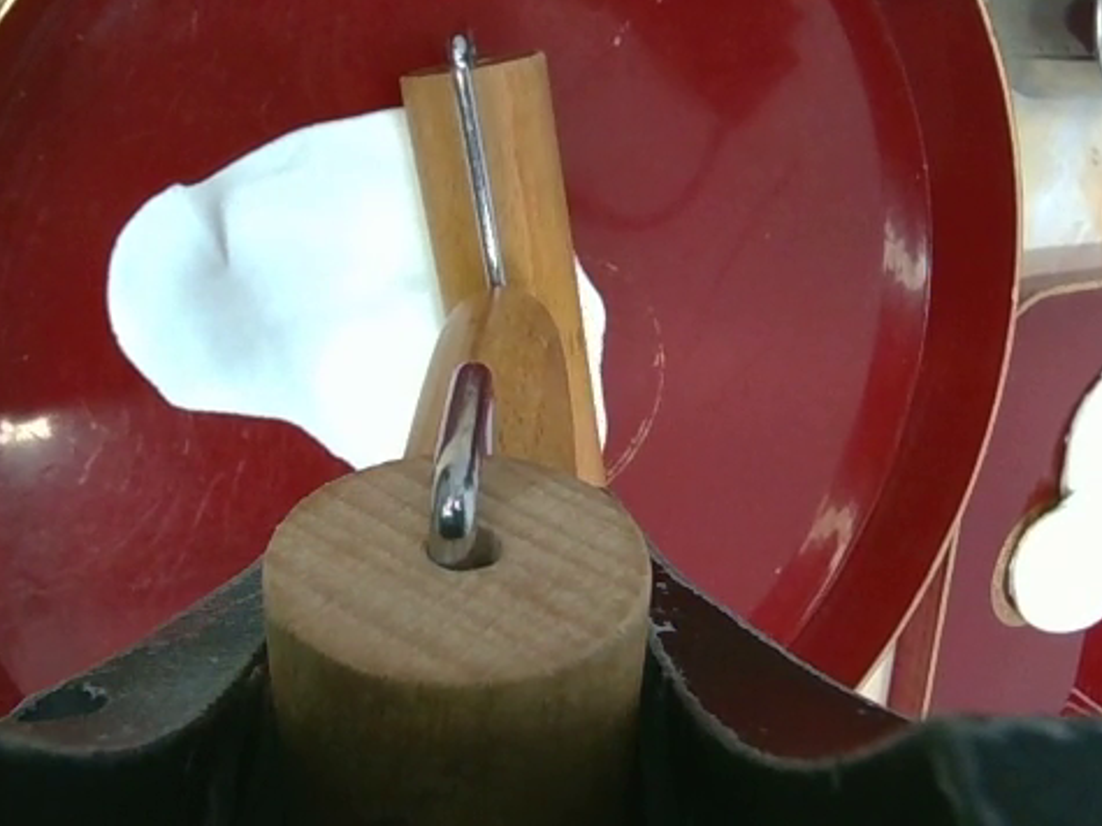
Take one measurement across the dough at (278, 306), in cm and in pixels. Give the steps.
True size ≈ 7.0 cm
Edge pixels: (117, 338), (434, 277)
Apparent size = sqrt((434 - 117)^2 + (338 - 277)^2) = 323 px
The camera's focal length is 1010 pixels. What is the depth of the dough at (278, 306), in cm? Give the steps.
Distance from the camera = focal length * true size / apparent size = 1010 * 7.0 / 323 = 21.9 cm
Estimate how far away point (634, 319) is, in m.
0.27
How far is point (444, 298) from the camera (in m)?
0.23
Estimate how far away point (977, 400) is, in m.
0.32
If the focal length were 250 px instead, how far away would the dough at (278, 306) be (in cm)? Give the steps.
Distance from the camera = focal length * true size / apparent size = 250 * 7.0 / 323 = 5.4 cm
